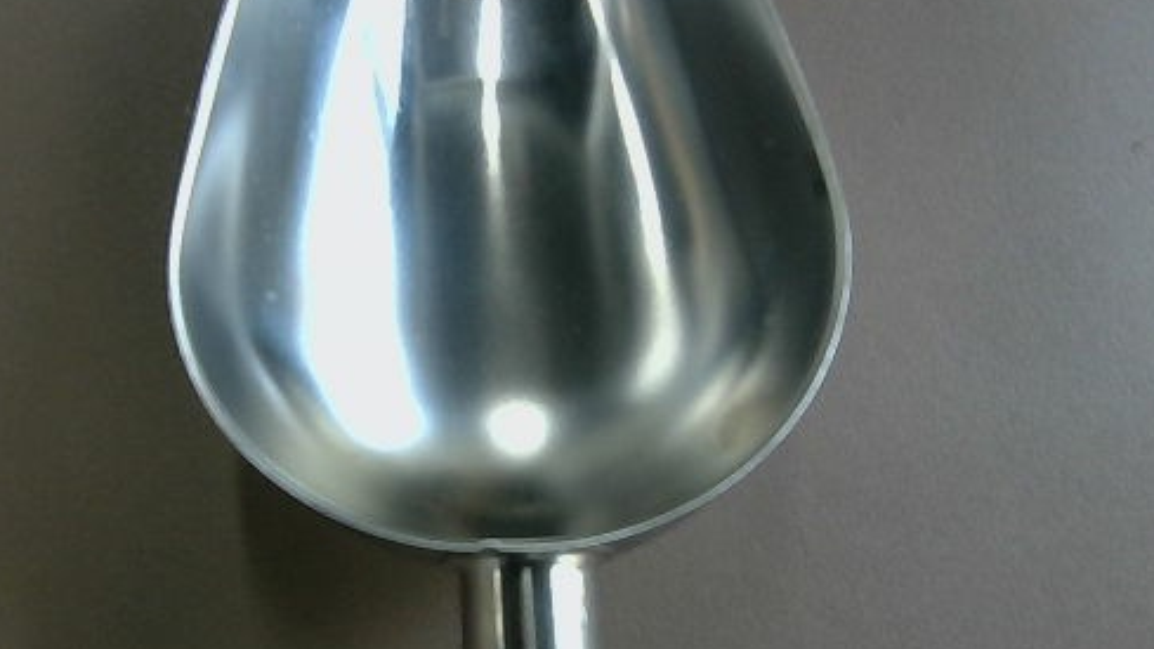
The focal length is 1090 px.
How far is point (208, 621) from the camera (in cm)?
18.7
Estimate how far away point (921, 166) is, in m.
0.199
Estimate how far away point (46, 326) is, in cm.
19.7
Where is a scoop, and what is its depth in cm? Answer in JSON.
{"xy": [510, 246], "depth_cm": 18.1}
